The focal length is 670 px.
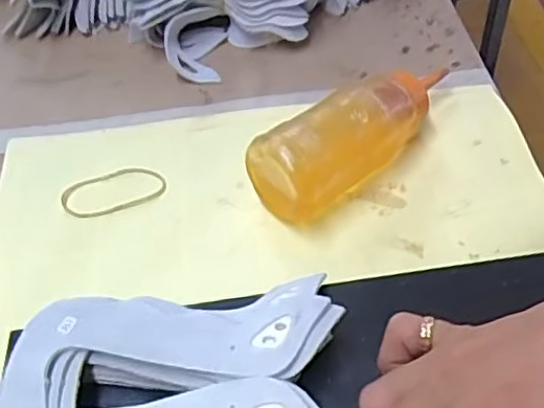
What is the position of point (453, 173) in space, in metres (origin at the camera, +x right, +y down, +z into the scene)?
(0.107, -0.018, 0.388)

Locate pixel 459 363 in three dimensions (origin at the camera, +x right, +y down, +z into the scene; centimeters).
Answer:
(6.4, 5.4, 22.6)

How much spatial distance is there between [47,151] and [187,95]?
9.6 cm

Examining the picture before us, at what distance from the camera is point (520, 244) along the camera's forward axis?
34.9 centimetres

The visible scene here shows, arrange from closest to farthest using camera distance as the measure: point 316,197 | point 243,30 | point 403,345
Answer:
point 403,345, point 316,197, point 243,30

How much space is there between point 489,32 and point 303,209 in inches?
40.14

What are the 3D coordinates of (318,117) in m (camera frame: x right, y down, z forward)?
(0.026, -0.047, 0.360)

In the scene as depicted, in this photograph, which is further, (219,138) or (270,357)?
(219,138)

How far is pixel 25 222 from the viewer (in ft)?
1.221

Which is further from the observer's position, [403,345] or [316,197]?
[316,197]

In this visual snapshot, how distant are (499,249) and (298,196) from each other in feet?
0.359

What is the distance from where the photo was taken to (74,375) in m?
0.273

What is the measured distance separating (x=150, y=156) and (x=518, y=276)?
222 mm

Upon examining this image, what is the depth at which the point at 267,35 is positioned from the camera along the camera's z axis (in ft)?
1.518

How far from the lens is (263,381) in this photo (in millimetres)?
261

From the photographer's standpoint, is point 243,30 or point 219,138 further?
point 243,30

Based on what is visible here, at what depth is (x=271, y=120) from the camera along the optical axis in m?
0.422

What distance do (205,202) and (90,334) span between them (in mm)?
126

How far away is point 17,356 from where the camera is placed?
0.894ft

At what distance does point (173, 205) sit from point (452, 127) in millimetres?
178

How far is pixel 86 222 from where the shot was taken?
37.6 cm

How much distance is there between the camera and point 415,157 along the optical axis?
0.397 m

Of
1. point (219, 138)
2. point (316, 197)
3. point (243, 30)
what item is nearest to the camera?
point (316, 197)
